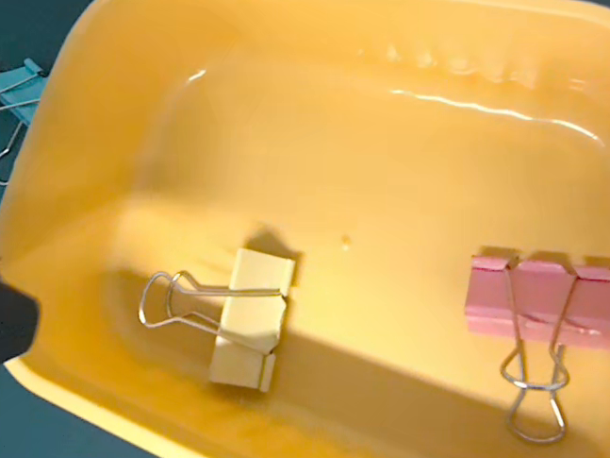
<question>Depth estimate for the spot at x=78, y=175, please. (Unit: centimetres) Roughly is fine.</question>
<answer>28 centimetres or so.</answer>
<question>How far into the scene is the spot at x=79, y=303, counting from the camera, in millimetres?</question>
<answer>It's about 287 millimetres away.</answer>
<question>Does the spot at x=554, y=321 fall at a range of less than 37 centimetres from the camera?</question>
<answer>Yes.</answer>
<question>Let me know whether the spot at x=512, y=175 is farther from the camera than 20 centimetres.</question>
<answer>Yes.</answer>
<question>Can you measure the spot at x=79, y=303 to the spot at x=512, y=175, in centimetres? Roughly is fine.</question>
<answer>About 19 centimetres.</answer>
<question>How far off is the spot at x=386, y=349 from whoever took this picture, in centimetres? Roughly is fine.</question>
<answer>Its depth is about 26 centimetres.</answer>
